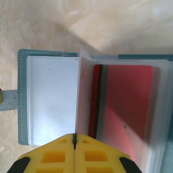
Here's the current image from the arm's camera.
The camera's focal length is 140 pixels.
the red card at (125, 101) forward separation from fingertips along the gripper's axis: 0.022 meters
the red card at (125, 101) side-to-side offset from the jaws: 0.037 meters right
